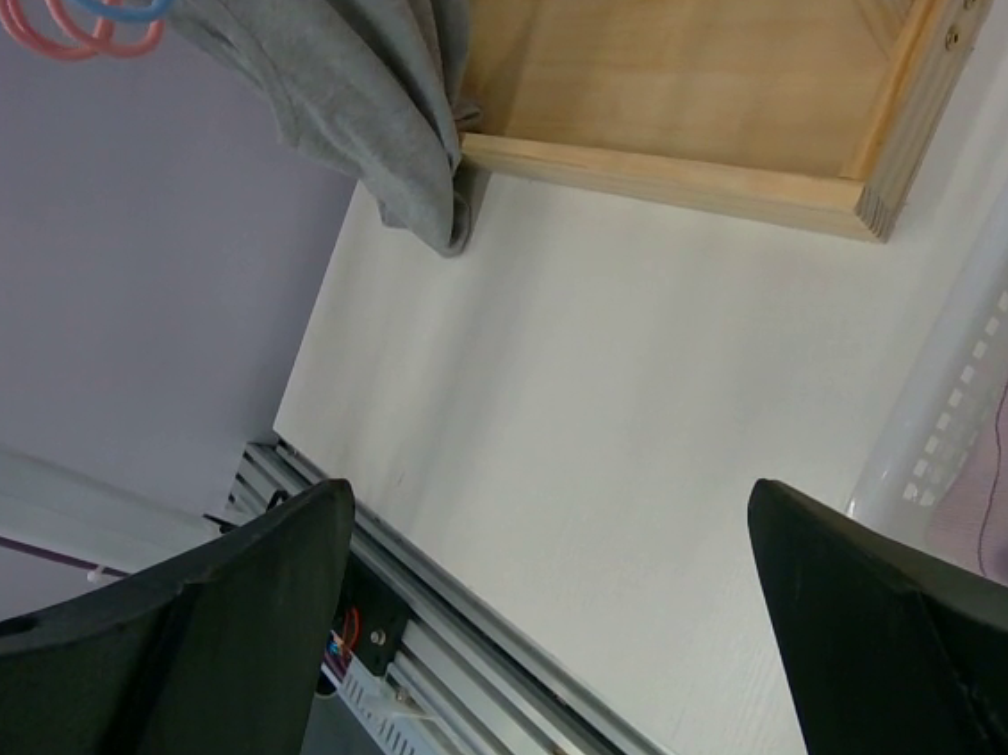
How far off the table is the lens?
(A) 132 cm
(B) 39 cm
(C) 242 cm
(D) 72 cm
B
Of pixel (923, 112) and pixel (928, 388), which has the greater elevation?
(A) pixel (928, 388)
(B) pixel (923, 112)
A
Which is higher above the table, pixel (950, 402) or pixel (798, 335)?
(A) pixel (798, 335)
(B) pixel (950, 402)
B
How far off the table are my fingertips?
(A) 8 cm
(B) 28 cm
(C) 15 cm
B
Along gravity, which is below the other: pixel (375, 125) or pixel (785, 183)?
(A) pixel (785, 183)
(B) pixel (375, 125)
A
